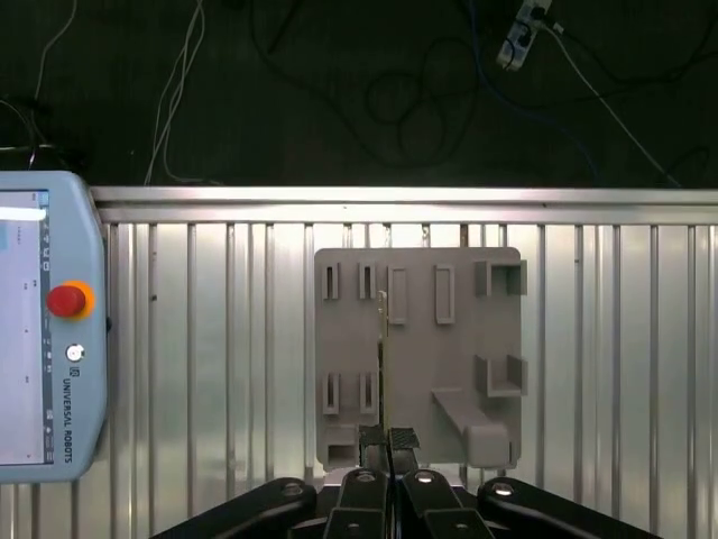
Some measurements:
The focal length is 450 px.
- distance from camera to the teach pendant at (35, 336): 41.9 cm.
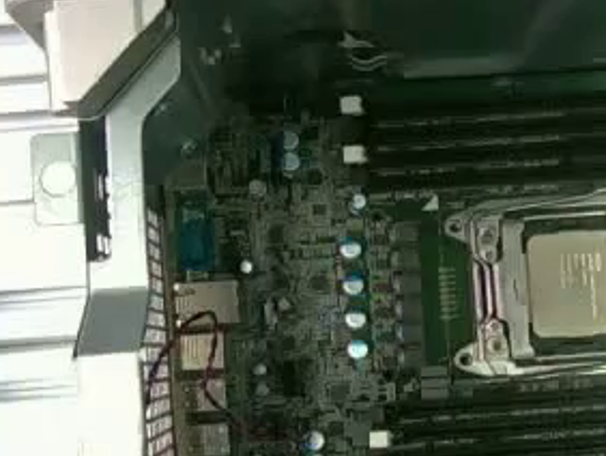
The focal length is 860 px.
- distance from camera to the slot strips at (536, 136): 36.2 cm.
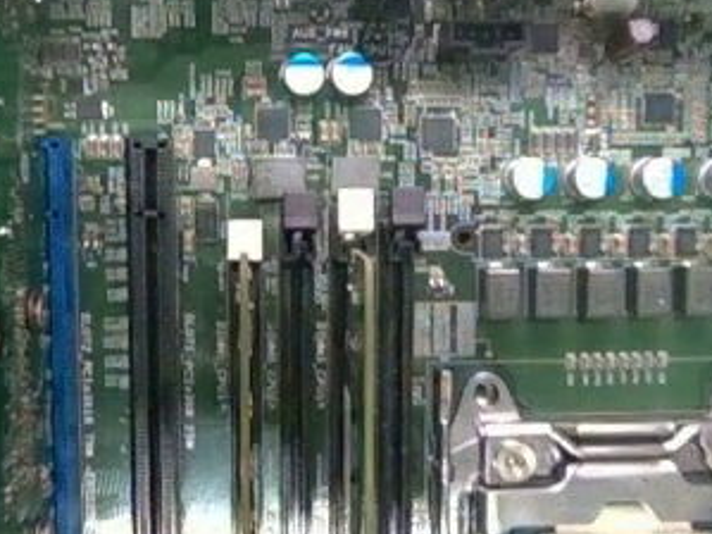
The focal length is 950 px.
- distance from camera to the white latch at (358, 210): 17.4 cm.
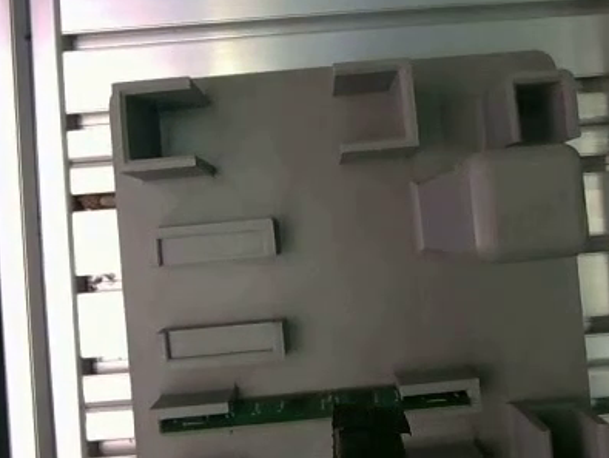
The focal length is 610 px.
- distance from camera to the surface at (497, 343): 29.1 cm.
